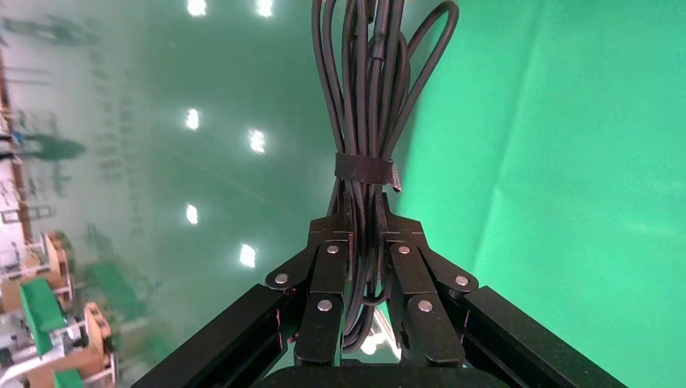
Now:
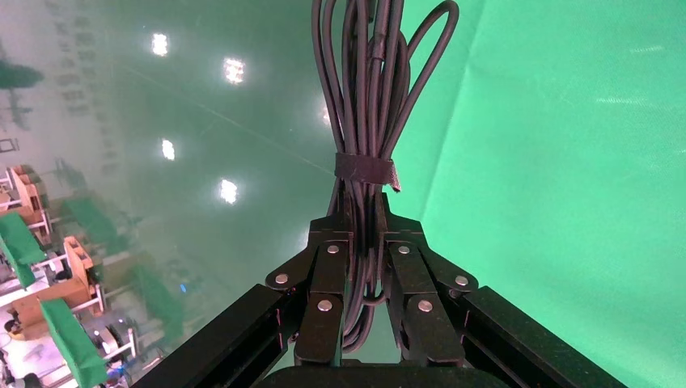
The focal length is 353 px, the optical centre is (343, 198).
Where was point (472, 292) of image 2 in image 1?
on the gripper
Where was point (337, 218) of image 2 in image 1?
on the gripper
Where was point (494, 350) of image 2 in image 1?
on the gripper
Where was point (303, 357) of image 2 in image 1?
on the gripper
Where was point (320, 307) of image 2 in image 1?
on the gripper
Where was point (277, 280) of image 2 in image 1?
on the gripper
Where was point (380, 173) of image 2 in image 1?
on the gripper
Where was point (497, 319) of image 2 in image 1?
on the gripper
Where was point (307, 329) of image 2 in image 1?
on the gripper
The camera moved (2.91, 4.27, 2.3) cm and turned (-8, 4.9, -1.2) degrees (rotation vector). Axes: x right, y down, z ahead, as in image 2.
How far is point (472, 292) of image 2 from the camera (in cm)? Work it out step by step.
Same point in image 1: it moves with the camera, so can't triangulate
Estimated depth ≈ 10.4 cm
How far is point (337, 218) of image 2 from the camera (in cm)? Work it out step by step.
Same point in image 1: it moves with the camera, so can't triangulate
Estimated depth ≈ 15.1 cm
